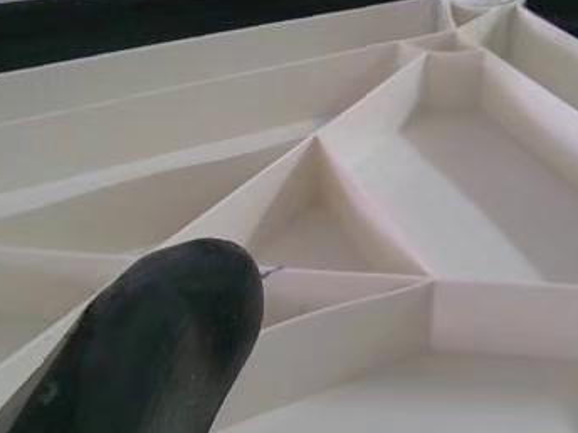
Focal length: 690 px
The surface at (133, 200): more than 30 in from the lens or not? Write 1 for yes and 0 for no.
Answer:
0
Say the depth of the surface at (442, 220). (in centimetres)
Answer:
About 28.5 cm.
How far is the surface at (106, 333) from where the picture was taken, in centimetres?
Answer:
About 7.3 cm.
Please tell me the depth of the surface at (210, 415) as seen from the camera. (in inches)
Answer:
About 3.4 in.
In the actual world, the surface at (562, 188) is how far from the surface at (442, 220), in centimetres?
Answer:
About 5.9 cm.
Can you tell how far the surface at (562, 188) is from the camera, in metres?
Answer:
About 0.293 m.
